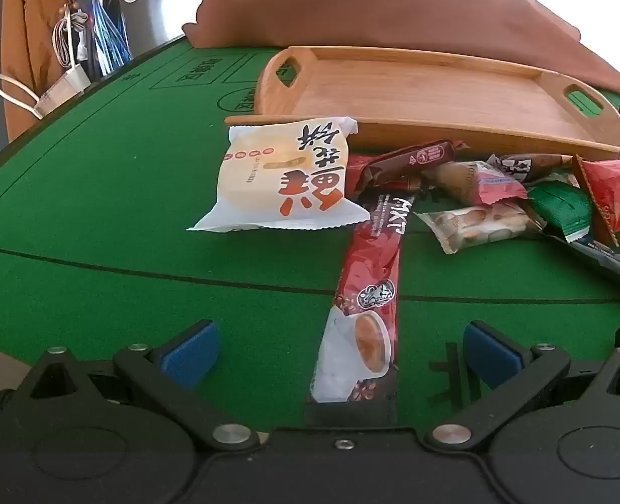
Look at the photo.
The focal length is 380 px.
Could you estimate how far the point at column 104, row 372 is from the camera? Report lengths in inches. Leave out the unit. 3.4
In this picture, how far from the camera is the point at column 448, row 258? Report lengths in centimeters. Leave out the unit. 19.0
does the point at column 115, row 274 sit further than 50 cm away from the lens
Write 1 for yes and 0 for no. 0
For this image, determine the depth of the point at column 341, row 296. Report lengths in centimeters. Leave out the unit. 16.2
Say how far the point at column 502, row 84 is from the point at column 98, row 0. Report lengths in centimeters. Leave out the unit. 90.1
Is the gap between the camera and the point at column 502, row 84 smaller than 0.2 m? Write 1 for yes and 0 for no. 0
